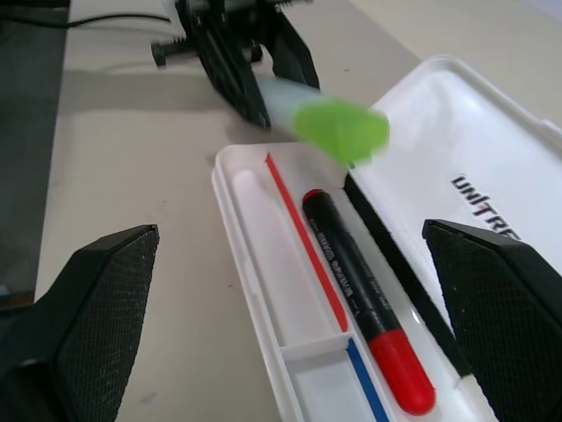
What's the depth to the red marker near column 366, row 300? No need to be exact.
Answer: 20 centimetres.
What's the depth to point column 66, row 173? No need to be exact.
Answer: 24 centimetres.
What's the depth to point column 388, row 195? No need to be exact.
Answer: 25 centimetres.
